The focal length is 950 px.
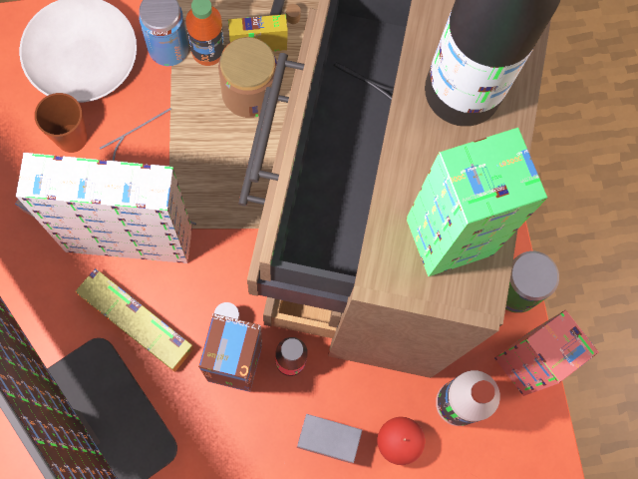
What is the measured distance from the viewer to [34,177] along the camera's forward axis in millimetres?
1191

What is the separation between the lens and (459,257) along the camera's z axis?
0.969 m

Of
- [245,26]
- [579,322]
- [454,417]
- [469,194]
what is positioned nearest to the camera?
[469,194]

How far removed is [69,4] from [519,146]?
95.4cm

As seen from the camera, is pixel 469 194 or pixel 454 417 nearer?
pixel 469 194

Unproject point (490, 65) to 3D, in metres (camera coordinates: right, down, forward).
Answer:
(0.165, -0.167, 0.911)

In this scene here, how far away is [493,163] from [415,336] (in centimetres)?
36.4

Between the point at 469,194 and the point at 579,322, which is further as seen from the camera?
the point at 579,322

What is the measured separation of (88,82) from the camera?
1.538 m

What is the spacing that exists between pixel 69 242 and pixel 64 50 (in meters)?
0.348

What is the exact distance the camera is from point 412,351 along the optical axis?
1248mm

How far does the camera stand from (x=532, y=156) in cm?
243.0

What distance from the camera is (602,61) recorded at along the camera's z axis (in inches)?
98.68

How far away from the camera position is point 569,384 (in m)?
2.287

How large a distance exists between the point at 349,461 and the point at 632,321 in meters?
1.217

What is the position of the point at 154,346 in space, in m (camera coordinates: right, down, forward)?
(-0.243, 0.158, 1.404)

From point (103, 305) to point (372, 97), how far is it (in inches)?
20.82

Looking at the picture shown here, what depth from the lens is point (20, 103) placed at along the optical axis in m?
1.528

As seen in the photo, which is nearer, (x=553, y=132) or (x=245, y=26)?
(x=245, y=26)

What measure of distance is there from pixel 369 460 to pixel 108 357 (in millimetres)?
418

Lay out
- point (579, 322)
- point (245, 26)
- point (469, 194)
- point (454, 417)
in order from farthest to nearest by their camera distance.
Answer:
point (579, 322)
point (245, 26)
point (454, 417)
point (469, 194)

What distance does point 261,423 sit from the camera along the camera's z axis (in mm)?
1419

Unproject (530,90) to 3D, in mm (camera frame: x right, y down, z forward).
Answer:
(240, -169, 1079)
